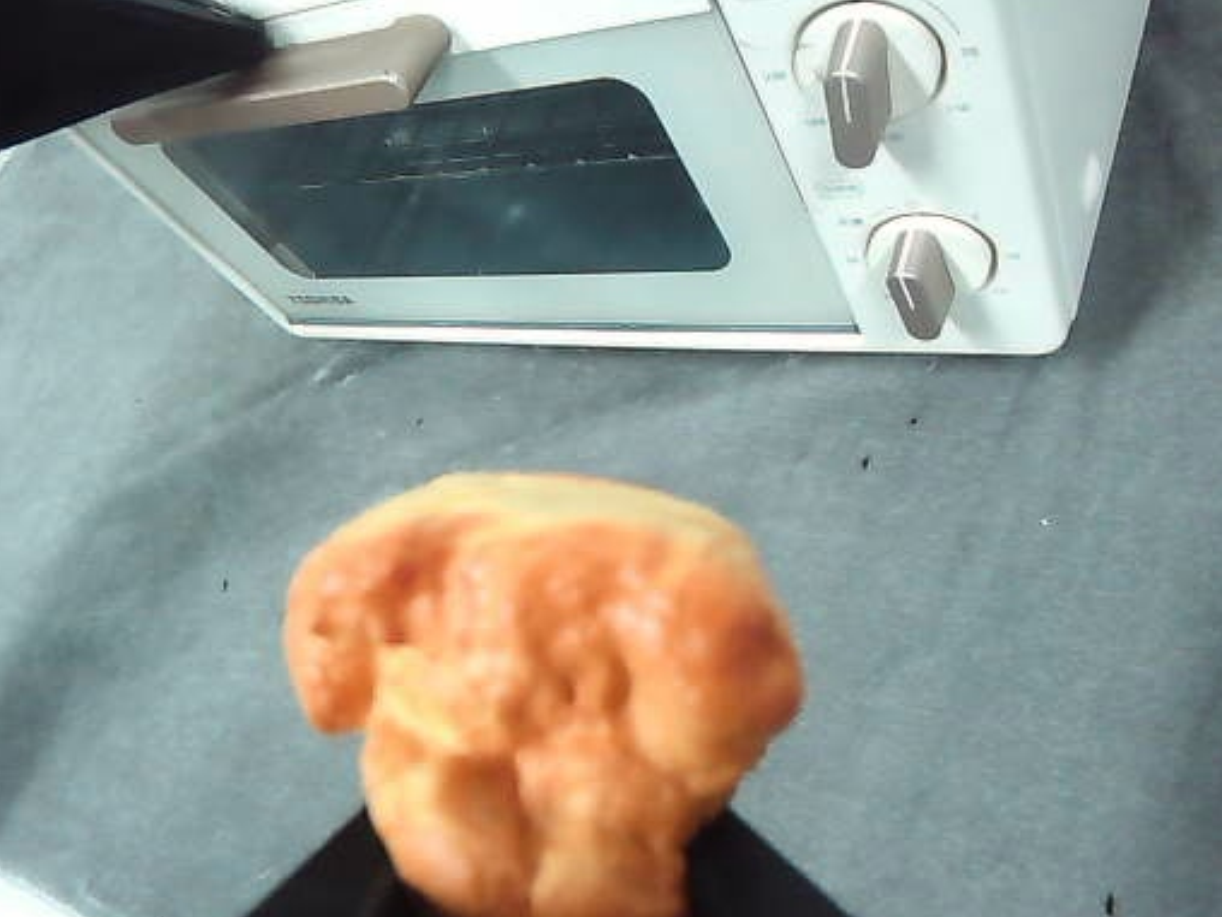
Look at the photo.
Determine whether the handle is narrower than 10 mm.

No.

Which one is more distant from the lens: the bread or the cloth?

The cloth.

